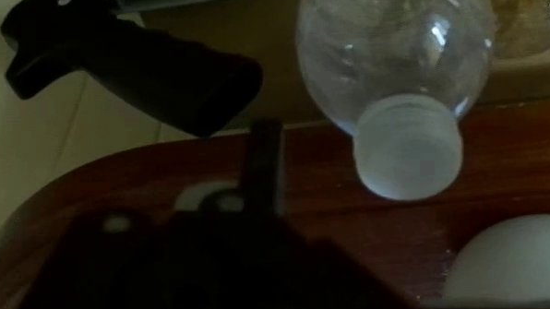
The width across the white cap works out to 0.028 m.
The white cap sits 0.173 m from the camera.
